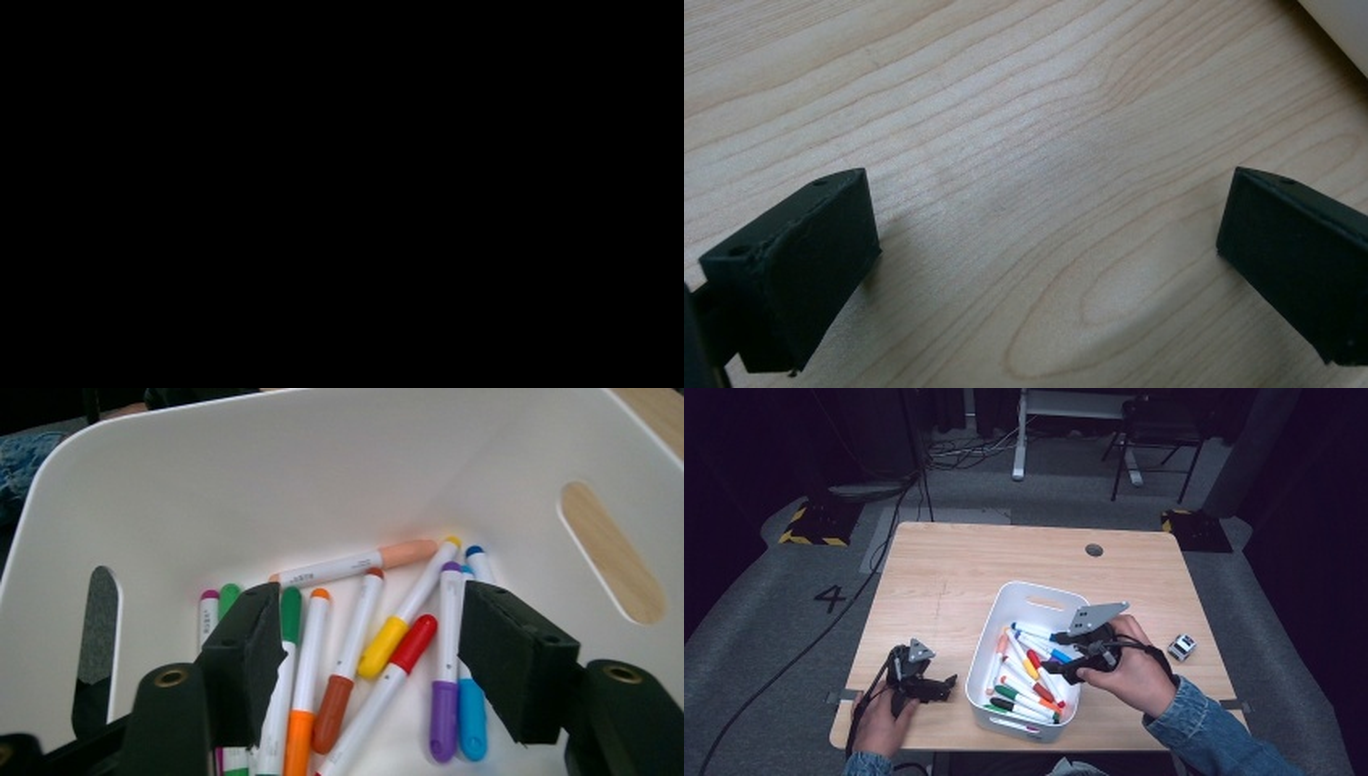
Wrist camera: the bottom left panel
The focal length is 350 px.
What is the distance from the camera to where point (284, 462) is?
0.670 ft

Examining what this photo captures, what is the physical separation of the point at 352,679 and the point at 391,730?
0.132ft

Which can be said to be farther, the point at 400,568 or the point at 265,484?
the point at 400,568

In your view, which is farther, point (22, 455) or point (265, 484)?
point (22, 455)

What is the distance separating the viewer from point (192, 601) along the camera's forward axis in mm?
255

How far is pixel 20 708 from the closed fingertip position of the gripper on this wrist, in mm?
122

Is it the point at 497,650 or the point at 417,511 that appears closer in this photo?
the point at 497,650

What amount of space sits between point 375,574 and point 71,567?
18.2 centimetres

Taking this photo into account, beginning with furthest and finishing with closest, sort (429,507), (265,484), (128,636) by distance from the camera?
(429,507) > (265,484) > (128,636)

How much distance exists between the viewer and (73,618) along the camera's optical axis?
0.15 meters

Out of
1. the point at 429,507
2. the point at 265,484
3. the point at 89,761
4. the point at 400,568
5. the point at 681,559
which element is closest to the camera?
the point at 89,761

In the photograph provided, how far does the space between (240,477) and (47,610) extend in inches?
4.52

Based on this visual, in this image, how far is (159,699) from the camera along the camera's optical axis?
0.205 ft

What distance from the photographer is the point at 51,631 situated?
0.14 metres

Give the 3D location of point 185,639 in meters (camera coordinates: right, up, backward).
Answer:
(-0.107, -0.039, -0.238)

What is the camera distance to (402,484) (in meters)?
0.24

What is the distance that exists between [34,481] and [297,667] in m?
0.17

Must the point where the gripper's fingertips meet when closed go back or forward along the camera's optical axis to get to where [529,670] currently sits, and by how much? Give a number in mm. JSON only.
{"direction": "back", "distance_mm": 39}

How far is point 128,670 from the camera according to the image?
17.7cm

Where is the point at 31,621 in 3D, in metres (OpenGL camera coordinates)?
(-0.114, -0.015, -0.128)

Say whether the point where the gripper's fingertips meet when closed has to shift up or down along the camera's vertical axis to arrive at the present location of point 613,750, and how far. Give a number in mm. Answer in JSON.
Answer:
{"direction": "down", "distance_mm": 20}

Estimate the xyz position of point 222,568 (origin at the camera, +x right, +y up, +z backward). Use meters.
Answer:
(-0.089, 0.010, -0.261)

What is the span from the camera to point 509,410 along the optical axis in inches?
7.72

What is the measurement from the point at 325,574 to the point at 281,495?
0.07m

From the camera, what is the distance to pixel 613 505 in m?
0.17

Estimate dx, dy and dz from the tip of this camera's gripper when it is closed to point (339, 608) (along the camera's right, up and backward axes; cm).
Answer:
(-1.0, -1.4, -15.4)

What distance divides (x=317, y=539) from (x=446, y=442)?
11.0 centimetres
